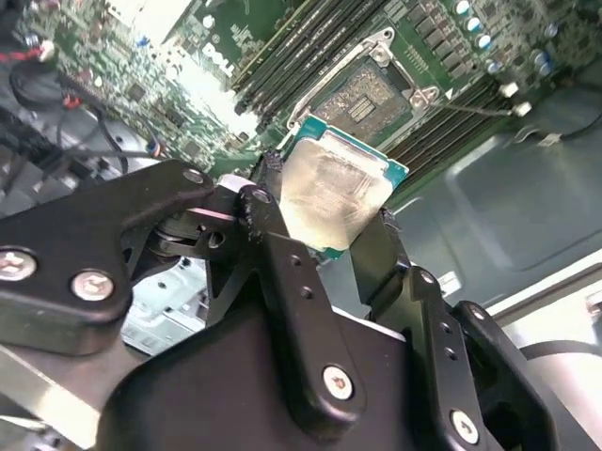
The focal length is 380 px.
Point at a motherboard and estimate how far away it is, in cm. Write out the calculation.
Position in the image: (222, 75)
Edges: (83, 87), (551, 87)
Span in the image = 551 - 83 = 468 px
Real span ≈ 35.3 cm
Distance = focal length · real span / span in the image = 380 · 35.3 / 468 = 28.7 cm
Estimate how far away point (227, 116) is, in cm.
29.3
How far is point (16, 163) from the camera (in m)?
0.24
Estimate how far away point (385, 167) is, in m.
0.14
